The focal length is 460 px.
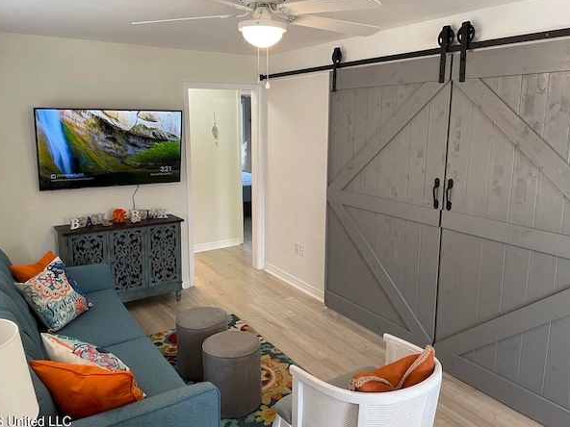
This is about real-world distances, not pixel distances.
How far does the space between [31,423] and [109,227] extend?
3.21m

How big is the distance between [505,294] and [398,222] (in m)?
0.97

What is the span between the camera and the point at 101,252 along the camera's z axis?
4171 mm

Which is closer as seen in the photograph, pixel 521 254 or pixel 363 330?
pixel 521 254

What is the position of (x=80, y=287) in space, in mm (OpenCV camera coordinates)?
(-1580, 569, 3557)

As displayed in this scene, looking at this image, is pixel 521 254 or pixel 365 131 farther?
pixel 365 131

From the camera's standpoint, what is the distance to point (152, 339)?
150 inches

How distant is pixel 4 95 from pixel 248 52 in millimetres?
2340

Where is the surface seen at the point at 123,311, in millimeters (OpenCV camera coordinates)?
(-1148, 695, 3281)

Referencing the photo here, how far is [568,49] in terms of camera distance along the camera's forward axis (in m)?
2.55

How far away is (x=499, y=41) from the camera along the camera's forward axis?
287cm

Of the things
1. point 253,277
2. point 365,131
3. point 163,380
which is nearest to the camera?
point 163,380

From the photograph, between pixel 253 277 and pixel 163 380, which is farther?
pixel 253 277

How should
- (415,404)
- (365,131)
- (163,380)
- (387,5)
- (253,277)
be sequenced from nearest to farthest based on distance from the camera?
(415,404) < (163,380) < (387,5) < (365,131) < (253,277)

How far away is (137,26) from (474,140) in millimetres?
2597

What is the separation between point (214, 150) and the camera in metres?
6.37

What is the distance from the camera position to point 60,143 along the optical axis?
13.2ft

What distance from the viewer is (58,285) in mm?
3092

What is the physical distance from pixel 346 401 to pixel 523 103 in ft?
6.91

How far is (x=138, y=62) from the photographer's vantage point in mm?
4454

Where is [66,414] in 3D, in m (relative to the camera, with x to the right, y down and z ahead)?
(-0.85, 0.79, 1.80)

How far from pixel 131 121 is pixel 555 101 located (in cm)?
344

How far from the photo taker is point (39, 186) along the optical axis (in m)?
4.06
